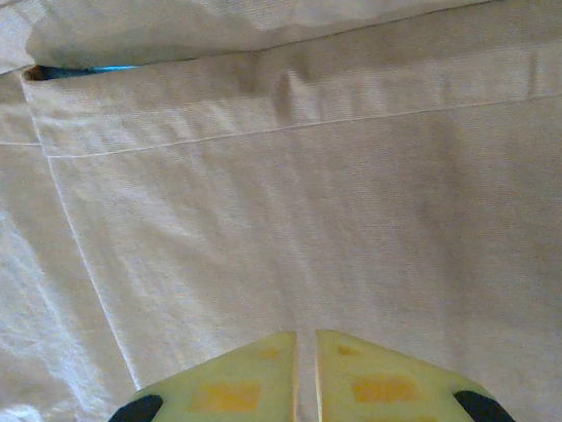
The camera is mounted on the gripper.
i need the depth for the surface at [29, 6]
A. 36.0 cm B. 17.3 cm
B. 17.3 cm
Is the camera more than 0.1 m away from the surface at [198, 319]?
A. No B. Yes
B. Yes
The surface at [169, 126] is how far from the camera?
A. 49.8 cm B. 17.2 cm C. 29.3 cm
B. 17.2 cm
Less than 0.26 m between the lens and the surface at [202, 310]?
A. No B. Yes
B. Yes
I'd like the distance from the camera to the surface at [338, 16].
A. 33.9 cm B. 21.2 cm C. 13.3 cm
C. 13.3 cm
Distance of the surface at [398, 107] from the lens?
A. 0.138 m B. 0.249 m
A. 0.138 m
